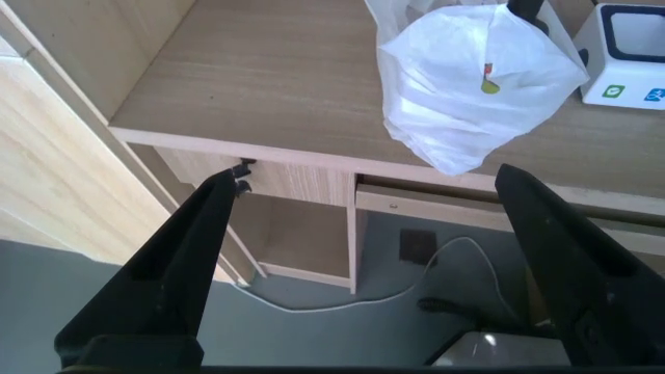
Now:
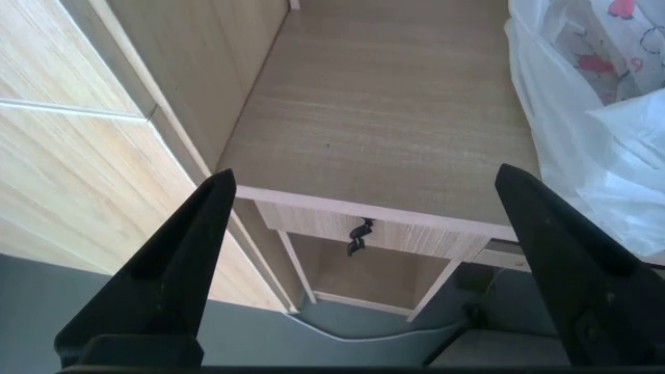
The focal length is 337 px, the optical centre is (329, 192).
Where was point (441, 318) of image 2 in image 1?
[383, 289]
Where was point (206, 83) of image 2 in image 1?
[93, 39]
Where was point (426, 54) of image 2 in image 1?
[315, 24]
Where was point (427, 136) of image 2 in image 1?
[297, 88]
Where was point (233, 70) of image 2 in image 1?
[129, 33]
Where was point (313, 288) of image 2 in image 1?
[257, 258]
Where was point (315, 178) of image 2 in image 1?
[194, 122]
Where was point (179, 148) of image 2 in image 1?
[65, 90]
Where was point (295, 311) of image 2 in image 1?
[245, 283]
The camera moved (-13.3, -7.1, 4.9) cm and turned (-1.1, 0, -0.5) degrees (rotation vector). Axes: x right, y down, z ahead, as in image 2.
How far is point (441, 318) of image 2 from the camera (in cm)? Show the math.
In image 1: (383, 289)
Lens distortion: small
Without the rotation = (383, 289) rotated by (1.1, 0, 0.5) degrees = (382, 282)
Disparity in x = 382 - 441 = -59 px
Pixels from centre = 382 - 329 = 53 px
Depth = (focal length * move right - pixels from centre * move ahead) / disparity = (337 * (-13.3) - 53 * 4.9) / (-59) = (-4482.1 - 259.7) / (-59) = -4741.8 / (-59) = 80.4 cm
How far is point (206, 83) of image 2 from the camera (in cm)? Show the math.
In image 1: (93, 39)
Lens distortion: small
Without the rotation = (93, 39) rotated by (1.1, 0, 0.5) degrees = (92, 29)
Disparity in x = 92 - 206 = -114 px
Pixels from centre = 92 - 329 = -237 px
Depth = (focal length * move right - pixels from centre * move ahead) / disparity = (337 * (-13.3) - (-237) * 4.9) / (-114) = (-4482.1 - (-1161.3)) / (-114) = -3320.8 / (-114) = 29.1 cm
